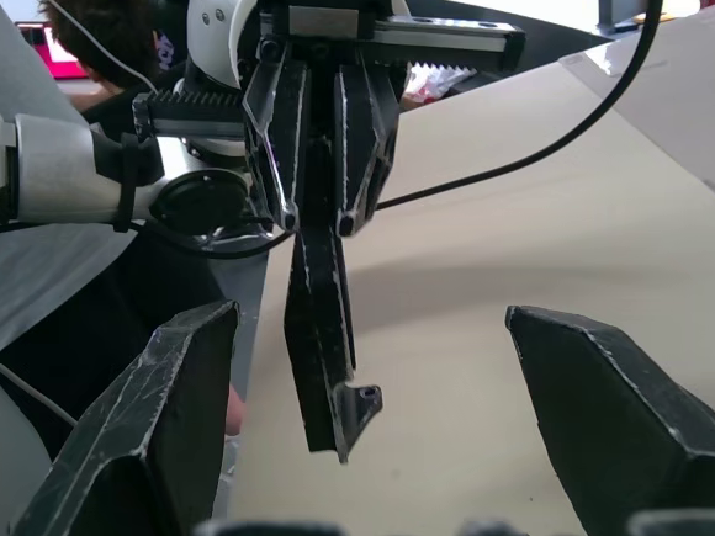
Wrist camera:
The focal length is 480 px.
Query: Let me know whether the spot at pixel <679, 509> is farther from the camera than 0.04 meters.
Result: Yes
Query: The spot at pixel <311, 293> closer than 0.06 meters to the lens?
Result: No
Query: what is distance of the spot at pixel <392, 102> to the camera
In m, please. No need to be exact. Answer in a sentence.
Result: The estimated depth of the spot at pixel <392, 102> from the camera is 0.12 meters.
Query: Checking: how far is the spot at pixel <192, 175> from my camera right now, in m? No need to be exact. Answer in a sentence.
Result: From the look of it, the spot at pixel <192, 175> is 0.31 meters from the camera.
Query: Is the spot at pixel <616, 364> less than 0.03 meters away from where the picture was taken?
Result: No
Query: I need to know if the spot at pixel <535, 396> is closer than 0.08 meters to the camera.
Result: No
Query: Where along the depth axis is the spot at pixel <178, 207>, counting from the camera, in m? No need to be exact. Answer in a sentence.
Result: The estimated depth of the spot at pixel <178, 207> from the camera is 0.32 meters.
